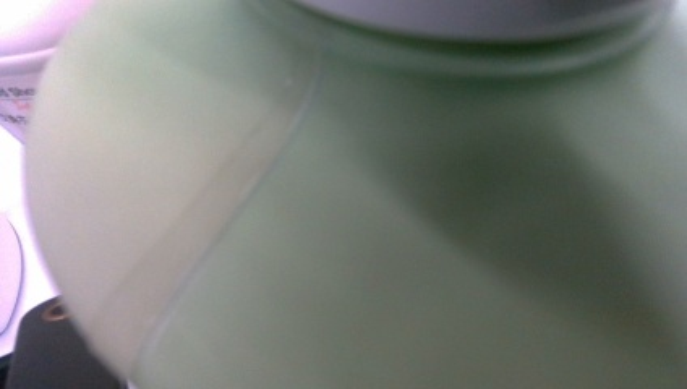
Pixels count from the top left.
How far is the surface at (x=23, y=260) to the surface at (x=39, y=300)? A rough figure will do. approximately 32 mm
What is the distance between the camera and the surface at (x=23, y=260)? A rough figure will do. approximately 220 mm
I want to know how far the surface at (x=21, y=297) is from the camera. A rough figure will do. approximately 209 mm
